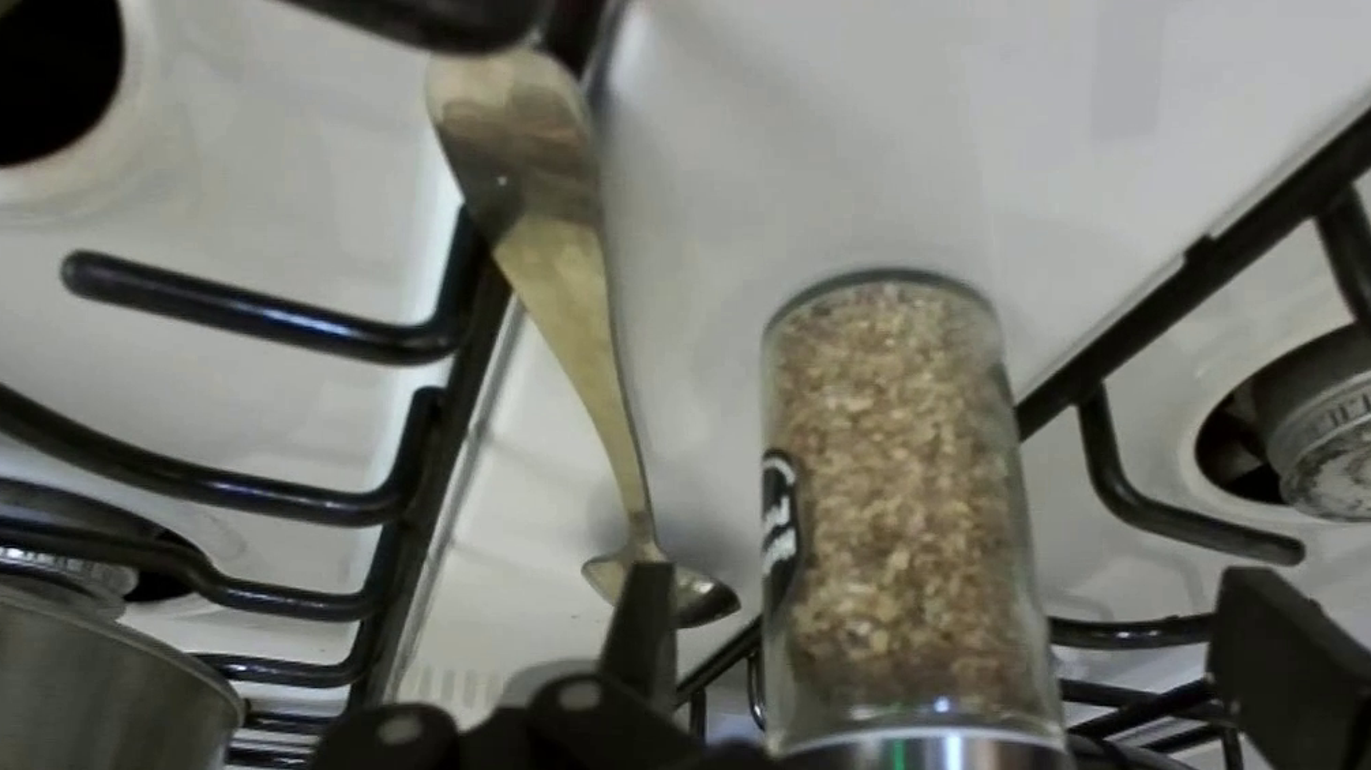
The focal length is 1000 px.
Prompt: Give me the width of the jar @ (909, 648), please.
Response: About 44 millimetres.

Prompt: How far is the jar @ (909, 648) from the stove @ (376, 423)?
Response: About 154 millimetres.

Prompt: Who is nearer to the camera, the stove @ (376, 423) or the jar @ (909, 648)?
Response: The jar.

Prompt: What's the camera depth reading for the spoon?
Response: About 136 millimetres.

